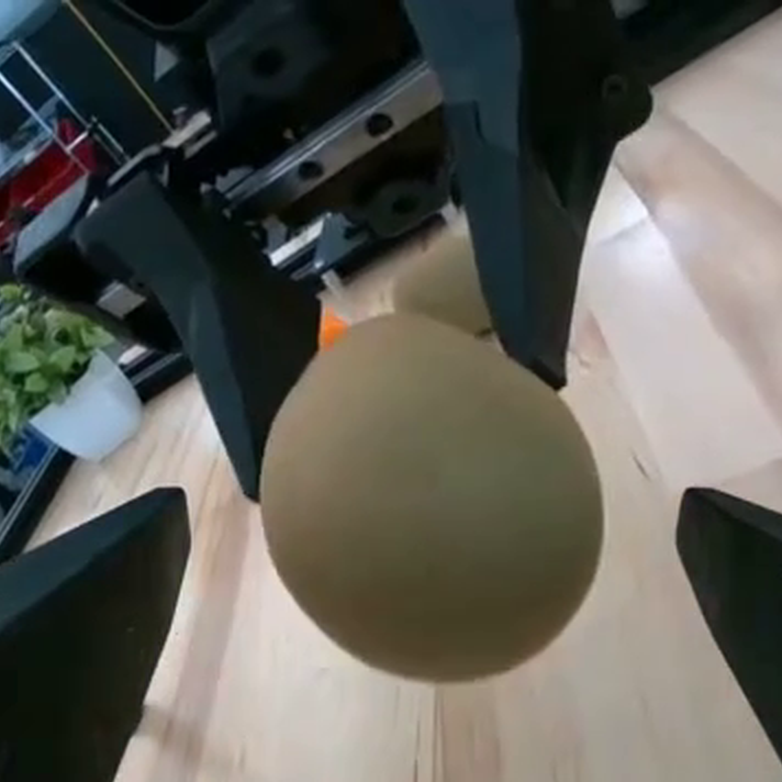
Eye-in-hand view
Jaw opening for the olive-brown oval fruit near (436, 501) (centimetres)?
4.8cm

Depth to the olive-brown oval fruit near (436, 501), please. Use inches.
3.5in

